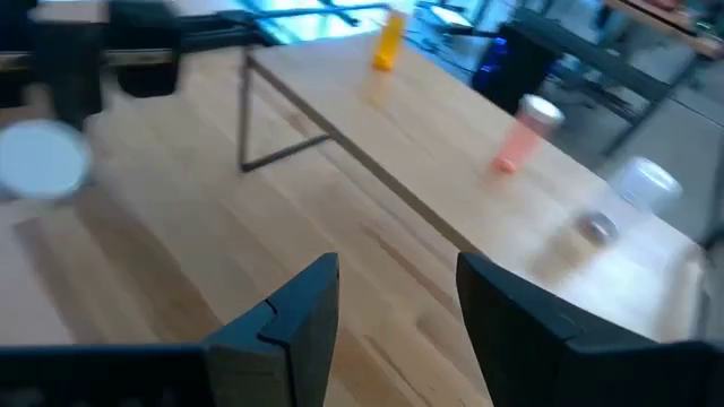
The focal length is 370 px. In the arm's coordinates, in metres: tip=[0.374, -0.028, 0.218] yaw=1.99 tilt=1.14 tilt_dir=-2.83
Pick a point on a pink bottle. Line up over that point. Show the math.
Pink bottle: at (539, 117)
Spot straight below the gripper: below the picture
Error right in the picture: about 0.127 m
Error up in the picture: about 0.178 m
Picture right, in the arm's axes = (cos(yaw), sin(yaw)) = (cos(1.99), sin(1.99)) = (-0.407, 0.913)
Picture up, in the arm's axes = (-sin(yaw), cos(yaw)) = (-0.913, -0.407)
Move = error right * picture right + error up * picture up = 0.127 * (-0.407, 0.913) + 0.178 * (-0.913, -0.407) = (-0.214, 0.044) m
Goal = tip + move = (0.374, -0.028) + (-0.214, 0.044) = (0.160, 0.016) m
Length of the move = sqrt((-0.214)^2 + 0.044^2) = 0.218 m
Lined up already (within 0.02 m)? 0.218 >= 0.02, so no
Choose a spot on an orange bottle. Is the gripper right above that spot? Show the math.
Orange bottle: at (393, 29)
Spot straight below the gripper: below the picture
Error right in the picture: about 0.020 m
Error up in the picture: about 0.303 m
Picture right, in the arm's axes = (cos(yaw), sin(yaw)) = (cos(1.99), sin(1.99)) = (-0.407, 0.913)
Picture up, in the arm's axes = (-sin(yaw), cos(yaw)) = (-0.913, -0.407)
Move = error right * picture right + error up * picture up = 0.020 * (-0.407, 0.913) + 0.303 * (-0.913, -0.407) = (-0.285, -0.105) m
Goal = tip + move = (0.374, -0.028) + (-0.285, -0.105) = (0.089, -0.133) m
Length of the move = sqrt((-0.285)^2 + (-0.105)^2) = 0.304 m
Lined up (within 0.02 m)? 0.304 >= 0.02, so no
